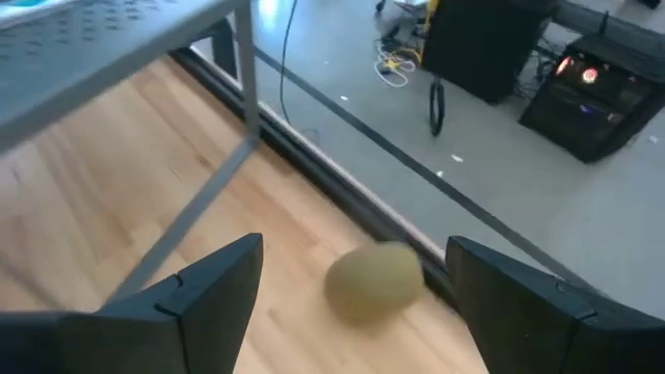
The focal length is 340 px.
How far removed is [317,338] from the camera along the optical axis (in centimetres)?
23.8

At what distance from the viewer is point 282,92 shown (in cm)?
195.3

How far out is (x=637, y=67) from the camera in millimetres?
1590

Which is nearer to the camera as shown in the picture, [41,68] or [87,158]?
[41,68]

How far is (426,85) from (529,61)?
0.675m

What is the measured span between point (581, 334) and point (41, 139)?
0.429m

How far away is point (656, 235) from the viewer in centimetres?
157.3

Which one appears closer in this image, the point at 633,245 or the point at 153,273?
the point at 153,273

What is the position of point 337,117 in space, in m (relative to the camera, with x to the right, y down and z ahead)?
(0.041, -0.393, 1.856)

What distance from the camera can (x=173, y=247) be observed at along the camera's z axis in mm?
268

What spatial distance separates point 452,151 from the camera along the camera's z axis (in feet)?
5.904

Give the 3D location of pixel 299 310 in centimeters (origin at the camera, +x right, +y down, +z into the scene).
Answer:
(-2.2, 8.9, 24.9)

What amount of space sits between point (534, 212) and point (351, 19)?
6.901ft

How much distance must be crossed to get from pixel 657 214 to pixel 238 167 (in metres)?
2.185

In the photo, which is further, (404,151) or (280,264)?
(404,151)

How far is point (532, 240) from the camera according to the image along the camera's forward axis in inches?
57.59

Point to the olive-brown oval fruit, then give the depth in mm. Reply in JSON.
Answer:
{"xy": [375, 281], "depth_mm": 228}

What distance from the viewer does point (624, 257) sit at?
57.73 inches
